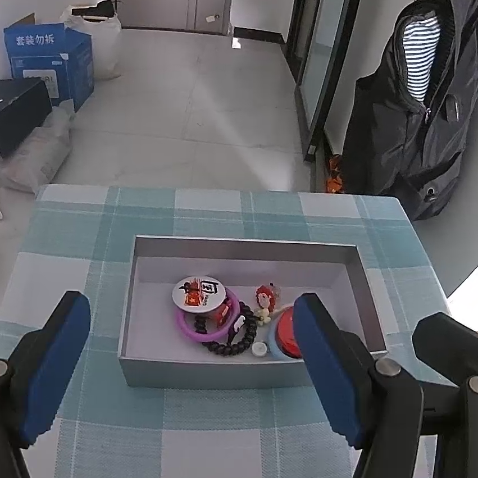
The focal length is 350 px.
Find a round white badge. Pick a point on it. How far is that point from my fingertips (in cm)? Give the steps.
Where the fingertips would meet: pixel (188, 302), depth ~ 13.1 cm
Round white badge: pixel (197, 295), depth ~ 26.5 cm
Forward = object depth - fingertip depth = 26.5 - 13.1 = 13.4 cm
Right of the fingertips ~ 0.6 cm
Down from the fingertips ~ 2.9 cm
Straight-line distance = sqrt(forward**2 + right**2 + down**2) = sqrt(13.4**2 + 0.6**2 + 2.9**2) = 13.7 cm
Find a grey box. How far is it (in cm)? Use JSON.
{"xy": [335, 272], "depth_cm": 28.1}
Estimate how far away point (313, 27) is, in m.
1.258
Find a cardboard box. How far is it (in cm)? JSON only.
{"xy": [57, 54], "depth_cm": 112.0}
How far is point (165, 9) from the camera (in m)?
2.125
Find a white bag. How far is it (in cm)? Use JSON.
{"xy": [104, 31], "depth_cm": 131.8}
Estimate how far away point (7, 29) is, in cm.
104.4
